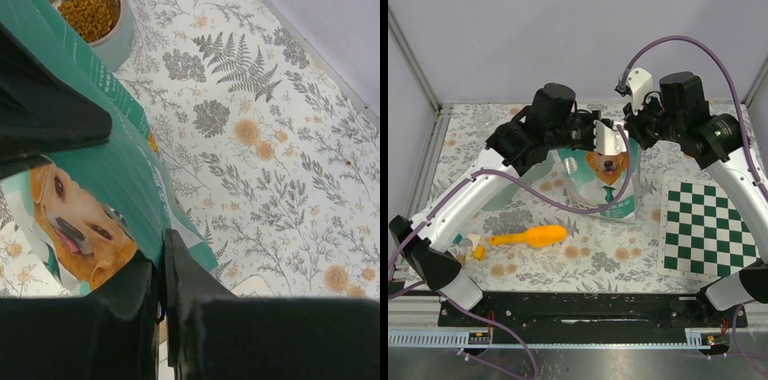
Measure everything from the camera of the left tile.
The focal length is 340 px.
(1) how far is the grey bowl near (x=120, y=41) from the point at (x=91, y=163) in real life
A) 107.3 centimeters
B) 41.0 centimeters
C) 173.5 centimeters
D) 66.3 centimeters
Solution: B
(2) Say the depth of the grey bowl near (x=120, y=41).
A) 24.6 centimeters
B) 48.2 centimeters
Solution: B
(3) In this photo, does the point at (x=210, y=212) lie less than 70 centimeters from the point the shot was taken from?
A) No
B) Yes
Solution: B
